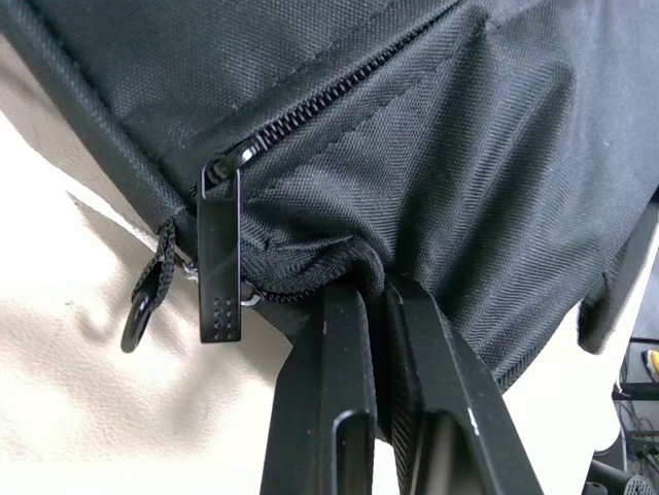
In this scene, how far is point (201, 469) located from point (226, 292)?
0.154ft

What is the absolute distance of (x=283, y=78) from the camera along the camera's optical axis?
0.079 m

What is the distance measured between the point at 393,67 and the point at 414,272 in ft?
0.149

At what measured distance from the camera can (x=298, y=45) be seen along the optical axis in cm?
7.9

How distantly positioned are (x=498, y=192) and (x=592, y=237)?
4.3 centimetres

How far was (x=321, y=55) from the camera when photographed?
8.0 centimetres

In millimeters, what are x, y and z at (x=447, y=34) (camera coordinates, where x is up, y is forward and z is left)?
(47, 88, -26)

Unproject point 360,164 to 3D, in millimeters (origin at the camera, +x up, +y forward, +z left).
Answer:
(18, 88, -7)

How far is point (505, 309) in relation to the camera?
0.100 meters

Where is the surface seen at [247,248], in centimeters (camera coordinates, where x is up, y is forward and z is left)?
(0.0, 8.3, 1.6)

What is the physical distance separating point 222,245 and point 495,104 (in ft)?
0.228

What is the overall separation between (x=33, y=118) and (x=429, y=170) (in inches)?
3.67

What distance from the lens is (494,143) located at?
96mm

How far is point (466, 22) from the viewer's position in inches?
3.57

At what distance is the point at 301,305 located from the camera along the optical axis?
3.35 inches

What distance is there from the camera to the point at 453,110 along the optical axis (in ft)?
0.302

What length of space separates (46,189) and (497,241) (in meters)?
0.106

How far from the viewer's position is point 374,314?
0.273ft
